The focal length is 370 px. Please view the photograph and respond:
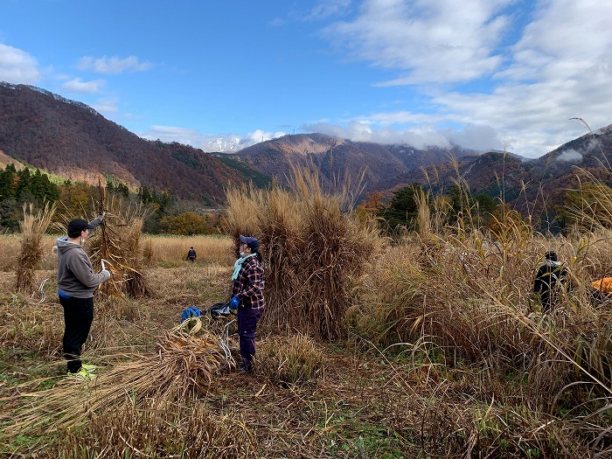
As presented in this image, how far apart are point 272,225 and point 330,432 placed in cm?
324

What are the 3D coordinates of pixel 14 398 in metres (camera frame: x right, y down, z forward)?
(-2.38, 1.38, 3.04)

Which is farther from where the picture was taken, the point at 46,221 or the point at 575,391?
the point at 46,221

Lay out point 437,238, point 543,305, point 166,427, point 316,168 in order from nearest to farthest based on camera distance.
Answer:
point 166,427
point 543,305
point 437,238
point 316,168

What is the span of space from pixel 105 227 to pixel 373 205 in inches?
1183

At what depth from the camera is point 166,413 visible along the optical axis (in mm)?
2225

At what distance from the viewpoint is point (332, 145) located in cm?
465

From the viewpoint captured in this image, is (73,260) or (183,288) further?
(183,288)

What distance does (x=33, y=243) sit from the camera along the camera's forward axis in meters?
7.58

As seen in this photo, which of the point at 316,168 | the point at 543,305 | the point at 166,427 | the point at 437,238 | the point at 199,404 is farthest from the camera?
the point at 316,168

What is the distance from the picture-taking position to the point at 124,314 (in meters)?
6.27

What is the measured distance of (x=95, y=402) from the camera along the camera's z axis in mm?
2660

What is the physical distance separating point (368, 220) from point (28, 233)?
6809 millimetres

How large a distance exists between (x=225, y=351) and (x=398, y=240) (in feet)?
13.1

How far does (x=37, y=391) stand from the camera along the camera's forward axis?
10.9 ft

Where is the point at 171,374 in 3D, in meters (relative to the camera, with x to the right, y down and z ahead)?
(-1.20, 1.30, 3.33)

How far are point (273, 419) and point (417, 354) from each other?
2.04 meters

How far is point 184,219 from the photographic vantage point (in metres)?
40.2

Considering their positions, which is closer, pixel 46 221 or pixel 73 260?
pixel 73 260

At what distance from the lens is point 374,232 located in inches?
259

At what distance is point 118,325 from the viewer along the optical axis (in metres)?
5.15

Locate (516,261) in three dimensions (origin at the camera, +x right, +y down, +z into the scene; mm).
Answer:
(2443, 376, 4312)

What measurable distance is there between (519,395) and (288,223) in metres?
3.53
